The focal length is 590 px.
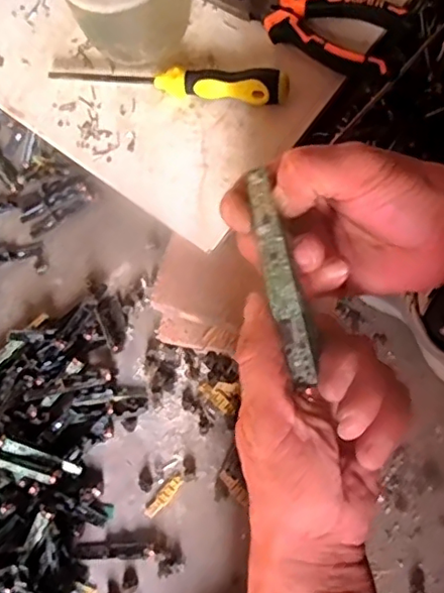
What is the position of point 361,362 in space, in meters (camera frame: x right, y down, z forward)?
(0.062, 0.029, 0.255)

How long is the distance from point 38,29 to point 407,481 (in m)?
0.622

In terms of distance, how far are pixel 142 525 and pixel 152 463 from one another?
74mm

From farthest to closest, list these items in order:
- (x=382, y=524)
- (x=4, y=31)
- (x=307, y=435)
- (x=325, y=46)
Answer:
(x=382, y=524) → (x=4, y=31) → (x=325, y=46) → (x=307, y=435)

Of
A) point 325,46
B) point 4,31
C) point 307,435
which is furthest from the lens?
point 4,31

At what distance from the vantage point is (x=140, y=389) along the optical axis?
78.7cm

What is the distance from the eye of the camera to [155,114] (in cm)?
38.6

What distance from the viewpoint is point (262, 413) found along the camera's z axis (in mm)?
245

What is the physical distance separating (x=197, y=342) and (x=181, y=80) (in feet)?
1.441

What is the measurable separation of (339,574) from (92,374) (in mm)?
564

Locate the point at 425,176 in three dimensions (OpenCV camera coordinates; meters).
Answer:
(0.097, -0.057, 0.270)

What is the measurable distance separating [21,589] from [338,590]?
0.545 metres

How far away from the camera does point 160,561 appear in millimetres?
726

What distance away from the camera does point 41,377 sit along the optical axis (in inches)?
31.13

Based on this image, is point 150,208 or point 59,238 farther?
point 59,238

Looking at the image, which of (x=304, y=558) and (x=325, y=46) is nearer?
(x=304, y=558)

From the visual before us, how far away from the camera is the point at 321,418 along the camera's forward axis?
254 millimetres

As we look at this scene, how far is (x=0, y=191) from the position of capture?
0.866 m

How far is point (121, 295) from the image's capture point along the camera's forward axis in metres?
0.819

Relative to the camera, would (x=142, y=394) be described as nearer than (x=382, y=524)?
No

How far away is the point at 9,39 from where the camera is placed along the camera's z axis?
410 mm

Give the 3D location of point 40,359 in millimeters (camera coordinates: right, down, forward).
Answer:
(-233, 81, 793)

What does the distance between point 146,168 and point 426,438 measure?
0.525 metres
